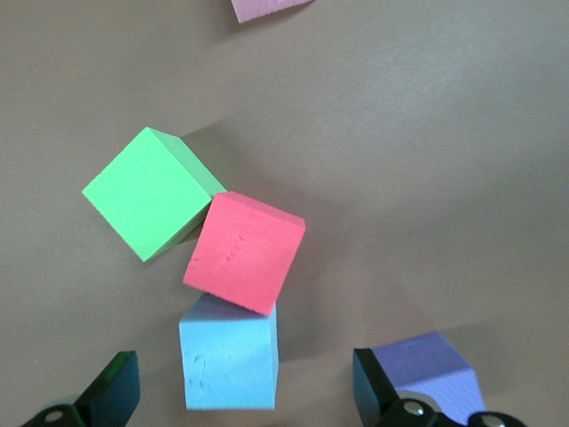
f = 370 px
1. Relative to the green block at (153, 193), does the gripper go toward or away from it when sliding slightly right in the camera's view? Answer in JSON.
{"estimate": "away from"}
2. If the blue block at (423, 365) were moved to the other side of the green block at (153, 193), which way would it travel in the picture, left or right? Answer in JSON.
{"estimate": "left"}
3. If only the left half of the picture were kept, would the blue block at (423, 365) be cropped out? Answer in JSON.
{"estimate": "yes"}
